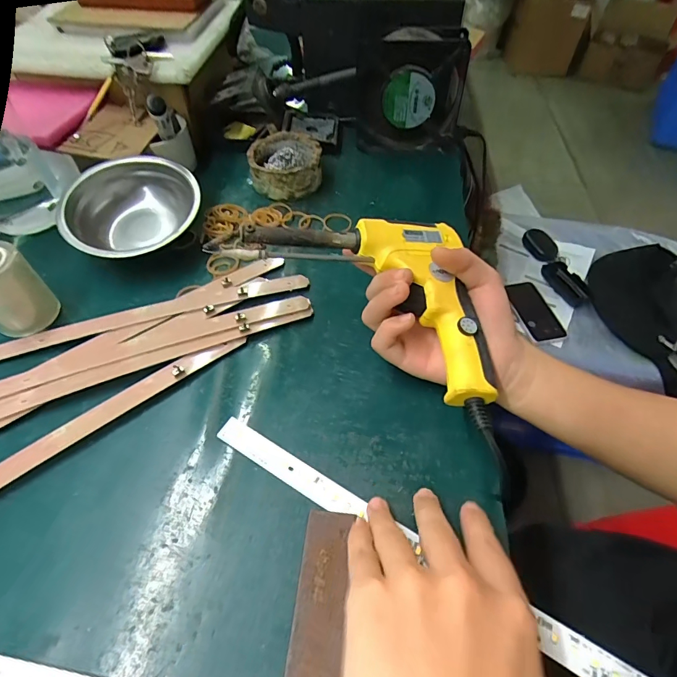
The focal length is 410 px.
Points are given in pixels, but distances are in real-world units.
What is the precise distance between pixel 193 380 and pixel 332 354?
4.46 inches

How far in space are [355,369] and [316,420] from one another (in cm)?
5.3

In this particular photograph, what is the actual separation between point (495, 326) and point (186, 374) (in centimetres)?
23.7

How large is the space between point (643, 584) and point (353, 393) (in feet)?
0.916

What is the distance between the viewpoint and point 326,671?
0.202 metres

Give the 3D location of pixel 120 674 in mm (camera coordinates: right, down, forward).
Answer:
(-114, 177, 215)

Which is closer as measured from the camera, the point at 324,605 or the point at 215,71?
the point at 324,605

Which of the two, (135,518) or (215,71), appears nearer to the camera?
(135,518)

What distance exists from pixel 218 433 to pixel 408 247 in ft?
0.639

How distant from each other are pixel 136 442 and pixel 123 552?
0.071m

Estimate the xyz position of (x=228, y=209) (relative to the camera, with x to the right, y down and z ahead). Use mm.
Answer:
(-122, -143, 453)

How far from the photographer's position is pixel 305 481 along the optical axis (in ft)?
0.896

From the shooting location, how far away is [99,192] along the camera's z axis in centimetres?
41.5

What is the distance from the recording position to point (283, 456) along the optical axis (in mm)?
283

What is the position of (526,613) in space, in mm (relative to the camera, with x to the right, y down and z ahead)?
(75, 110, 164)

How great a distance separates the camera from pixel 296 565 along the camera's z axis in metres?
0.247

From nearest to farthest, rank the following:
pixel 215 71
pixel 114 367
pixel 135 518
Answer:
pixel 135 518, pixel 114 367, pixel 215 71

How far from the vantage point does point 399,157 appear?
538 mm

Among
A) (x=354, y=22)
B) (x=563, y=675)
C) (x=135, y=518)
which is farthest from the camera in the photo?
(x=354, y=22)

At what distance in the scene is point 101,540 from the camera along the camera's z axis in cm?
25.5

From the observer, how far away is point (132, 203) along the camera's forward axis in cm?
43.1

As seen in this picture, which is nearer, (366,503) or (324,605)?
(324,605)

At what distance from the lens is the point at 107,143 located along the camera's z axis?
0.448m
